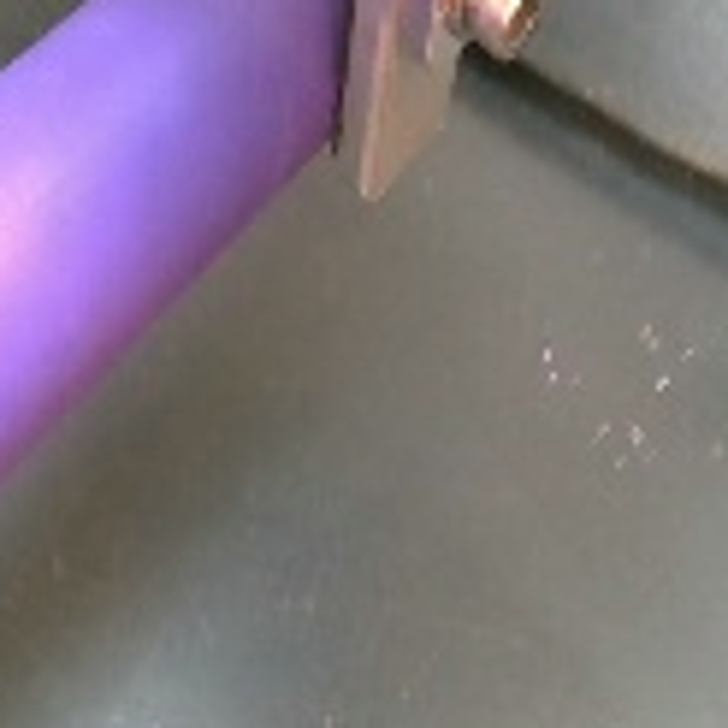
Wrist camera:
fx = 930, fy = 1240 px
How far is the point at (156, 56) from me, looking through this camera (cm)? approx. 12.8 centimetres
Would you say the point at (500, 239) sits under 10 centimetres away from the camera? no
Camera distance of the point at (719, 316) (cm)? approx. 22.7 centimetres
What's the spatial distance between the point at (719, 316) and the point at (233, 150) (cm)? approx. 13.7 centimetres
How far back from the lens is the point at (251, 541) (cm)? approx. 19.4 centimetres
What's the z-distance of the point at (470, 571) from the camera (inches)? approx. 7.7 inches
